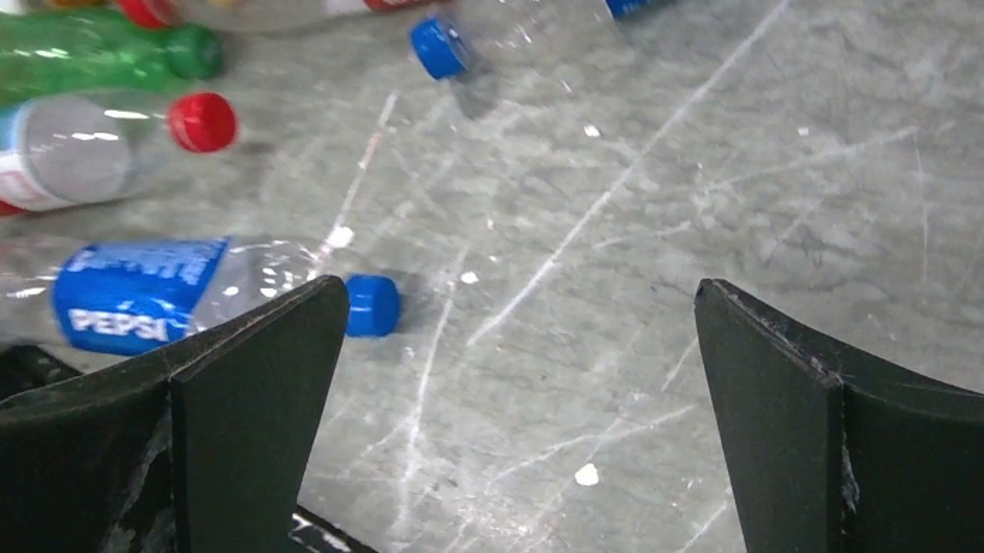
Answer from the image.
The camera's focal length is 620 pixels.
1. How much distance separates the camera from the green bottle?
14.1in
2. How much distance separates the camera from the red cap @ (x=201, y=118)?
12.6in
3. is the green bottle left of the jaws
Yes or no?
Yes
